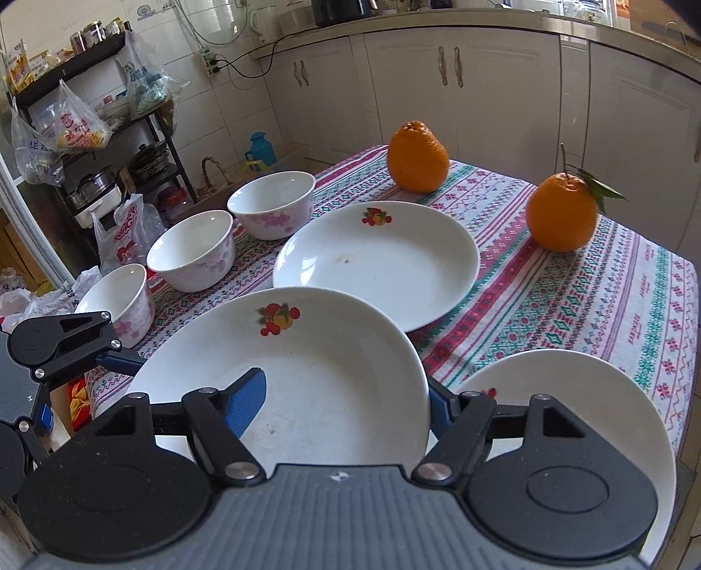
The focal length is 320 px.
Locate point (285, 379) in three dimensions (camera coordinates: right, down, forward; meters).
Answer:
(-0.028, 0.041, 0.164)

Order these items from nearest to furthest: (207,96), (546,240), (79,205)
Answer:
1. (546,240)
2. (79,205)
3. (207,96)

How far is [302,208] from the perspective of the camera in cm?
34.2

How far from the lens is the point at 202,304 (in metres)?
0.32

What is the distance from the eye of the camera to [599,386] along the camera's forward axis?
155 millimetres

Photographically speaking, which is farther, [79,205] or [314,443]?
[79,205]

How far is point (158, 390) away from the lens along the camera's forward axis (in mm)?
158

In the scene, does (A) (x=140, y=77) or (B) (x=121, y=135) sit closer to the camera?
(A) (x=140, y=77)

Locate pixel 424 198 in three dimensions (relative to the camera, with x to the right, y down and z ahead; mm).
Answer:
(107, -128, 385)

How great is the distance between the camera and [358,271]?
0.31 m

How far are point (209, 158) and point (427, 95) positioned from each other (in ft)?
3.41

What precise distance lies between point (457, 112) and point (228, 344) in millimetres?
1071

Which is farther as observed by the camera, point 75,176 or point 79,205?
point 75,176

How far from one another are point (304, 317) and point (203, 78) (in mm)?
1767

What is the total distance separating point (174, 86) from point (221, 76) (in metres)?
0.55

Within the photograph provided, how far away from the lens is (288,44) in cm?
118.4

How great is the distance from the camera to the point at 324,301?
17.1cm

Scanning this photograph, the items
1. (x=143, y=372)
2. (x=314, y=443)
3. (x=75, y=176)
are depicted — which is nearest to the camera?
(x=314, y=443)

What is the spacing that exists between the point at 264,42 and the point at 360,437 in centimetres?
190.2

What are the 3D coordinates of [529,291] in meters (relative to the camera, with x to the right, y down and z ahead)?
(0.169, -0.008, 0.254)

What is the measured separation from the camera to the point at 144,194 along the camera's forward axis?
1.21m

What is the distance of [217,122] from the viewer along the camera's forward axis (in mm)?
1484

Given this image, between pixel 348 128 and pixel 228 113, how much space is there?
27.59 inches
